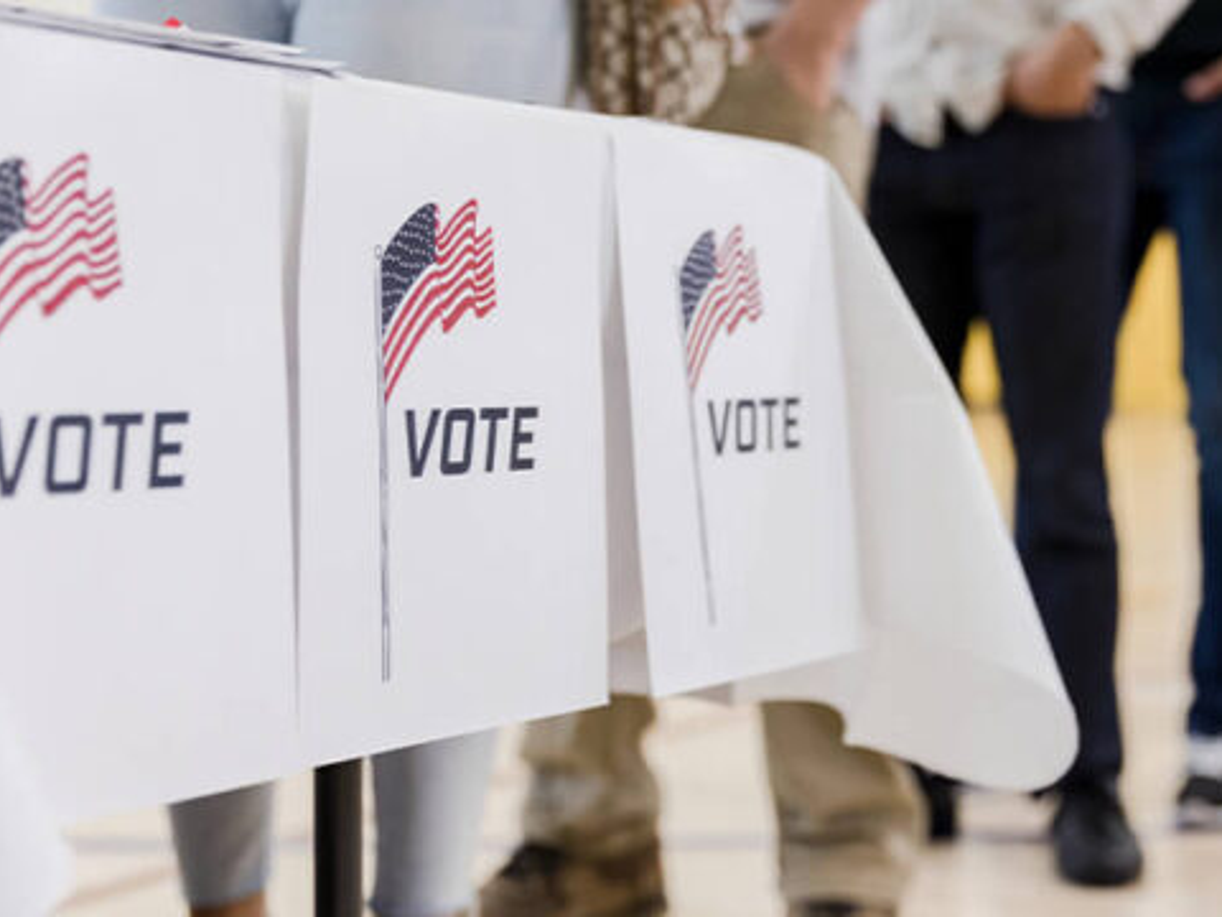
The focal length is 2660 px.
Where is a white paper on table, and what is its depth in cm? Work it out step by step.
Pixel: (464, 375)
Edge pixels: (439, 737), (454, 95)
Size in pixels = √((454 − 439)² + (737 − 95)²) = 642 px
Real size ≈ 27.5 cm
Distance from the camera = focal length × real size / size in pixels = 2660 × 27.5 / 642 = 113.9 cm
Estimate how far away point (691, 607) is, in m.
1.23
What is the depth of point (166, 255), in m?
1.05
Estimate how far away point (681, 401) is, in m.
1.23
